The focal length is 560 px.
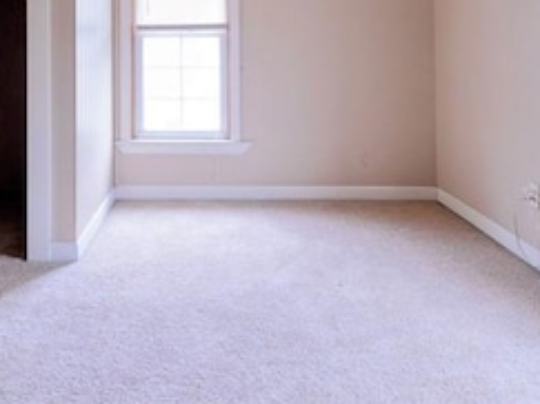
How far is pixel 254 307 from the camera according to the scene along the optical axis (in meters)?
2.56

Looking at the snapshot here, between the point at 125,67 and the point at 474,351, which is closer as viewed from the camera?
the point at 474,351

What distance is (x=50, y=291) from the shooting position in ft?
8.30

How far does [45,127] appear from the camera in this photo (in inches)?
107

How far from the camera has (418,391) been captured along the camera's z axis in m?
2.07

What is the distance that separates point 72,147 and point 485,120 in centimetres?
248

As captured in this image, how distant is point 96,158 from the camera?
339 cm

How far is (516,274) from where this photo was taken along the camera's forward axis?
10.4 feet

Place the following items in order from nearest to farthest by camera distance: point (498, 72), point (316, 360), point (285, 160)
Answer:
1. point (316, 360)
2. point (498, 72)
3. point (285, 160)

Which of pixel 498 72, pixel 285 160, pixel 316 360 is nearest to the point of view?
pixel 316 360

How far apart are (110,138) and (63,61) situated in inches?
45.9

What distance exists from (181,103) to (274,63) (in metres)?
0.75

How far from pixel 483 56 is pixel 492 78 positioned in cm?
17

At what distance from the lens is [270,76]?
4.13 meters

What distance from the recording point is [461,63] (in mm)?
3927

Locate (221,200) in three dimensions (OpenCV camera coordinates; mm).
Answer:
(-399, -31, 4208)

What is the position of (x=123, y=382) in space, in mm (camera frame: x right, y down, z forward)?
(-504, 582, 1916)

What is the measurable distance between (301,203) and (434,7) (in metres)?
1.72

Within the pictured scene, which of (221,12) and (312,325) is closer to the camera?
(312,325)

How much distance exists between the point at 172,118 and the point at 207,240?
1202 mm

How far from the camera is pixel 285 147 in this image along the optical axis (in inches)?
167

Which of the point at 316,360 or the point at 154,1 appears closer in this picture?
the point at 316,360

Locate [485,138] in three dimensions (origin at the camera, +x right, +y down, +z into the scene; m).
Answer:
(1.25, -0.43, 3.73)
